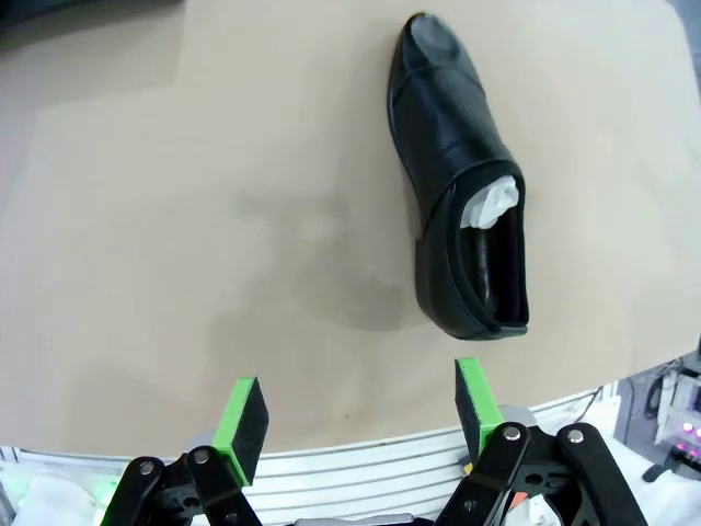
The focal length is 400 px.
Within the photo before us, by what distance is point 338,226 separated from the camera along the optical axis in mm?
317

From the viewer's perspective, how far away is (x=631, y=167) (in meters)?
0.392

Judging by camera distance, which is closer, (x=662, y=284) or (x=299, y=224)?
(x=299, y=224)

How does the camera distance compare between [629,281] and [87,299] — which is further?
[629,281]

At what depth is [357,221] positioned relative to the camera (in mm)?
320

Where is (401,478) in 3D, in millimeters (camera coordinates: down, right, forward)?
(301, 68, 516)

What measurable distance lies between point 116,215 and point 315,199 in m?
0.162

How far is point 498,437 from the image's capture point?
0.301 feet

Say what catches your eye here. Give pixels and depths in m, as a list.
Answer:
- shoe [460,186]: 0.247 m

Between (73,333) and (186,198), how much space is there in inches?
5.97

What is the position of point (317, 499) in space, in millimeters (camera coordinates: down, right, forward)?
(320, -52, 490)

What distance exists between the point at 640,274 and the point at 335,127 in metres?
0.408

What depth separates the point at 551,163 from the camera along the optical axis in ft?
1.182

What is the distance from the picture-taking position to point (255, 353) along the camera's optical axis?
31.2 centimetres

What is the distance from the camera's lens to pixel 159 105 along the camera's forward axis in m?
0.272

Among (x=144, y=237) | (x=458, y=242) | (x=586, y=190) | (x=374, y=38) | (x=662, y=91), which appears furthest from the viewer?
(x=662, y=91)

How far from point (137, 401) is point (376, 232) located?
0.250 meters

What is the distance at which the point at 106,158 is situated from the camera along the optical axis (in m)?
0.266
